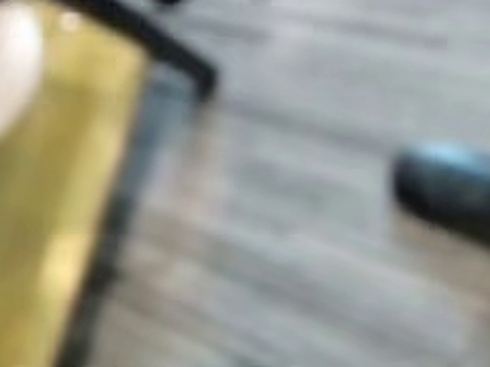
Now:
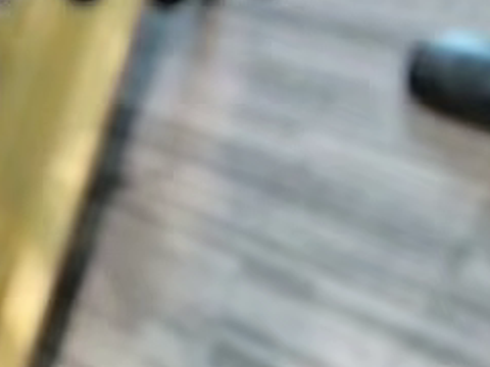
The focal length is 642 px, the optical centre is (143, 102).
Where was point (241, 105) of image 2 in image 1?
[234, 203]
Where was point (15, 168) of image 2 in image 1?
[14, 264]
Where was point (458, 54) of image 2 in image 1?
[440, 165]
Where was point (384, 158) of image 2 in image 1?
[373, 262]
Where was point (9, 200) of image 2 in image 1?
[7, 297]
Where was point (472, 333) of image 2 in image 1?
out of view
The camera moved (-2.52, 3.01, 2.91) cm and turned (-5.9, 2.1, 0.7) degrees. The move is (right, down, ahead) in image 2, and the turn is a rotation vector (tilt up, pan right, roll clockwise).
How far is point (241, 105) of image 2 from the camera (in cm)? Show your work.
Match in image 1: (234, 203)
Lens distortion: small
With the camera's turn undone = (234, 203) rotated by (5.9, -2.1, -0.7) degrees = (210, 135)
Disparity in x = 210 - 241 = -31 px
Pixels from centre = 210 - 143 = 67 px
Depth = (focal length * move right - pixels from centre * move ahead) / disparity = (642 * (-2.52) - 67 * 2.91) / (-31) = (-1617.84 - 194.97) / (-31) = -1812.81 / (-31) = 58.5 cm
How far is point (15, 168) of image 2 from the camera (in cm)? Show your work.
Match in image 1: (14, 264)
Lens distortion: small
With the camera's turn undone = (14, 264) rotated by (5.9, -2.1, -0.7) degrees = (-6, 198)
Disparity in y = 198 - 168 = 30 px
Pixels from centre = 198 - 102 = 96 px
Depth = (focal length * move down - pixels from centre * move ahead) / disparity = (642 * 3.01 - 96 * 2.91) / 30 = (1932.42 - 279.36) / 30 = 1653.06 / 30 = 55.1 cm
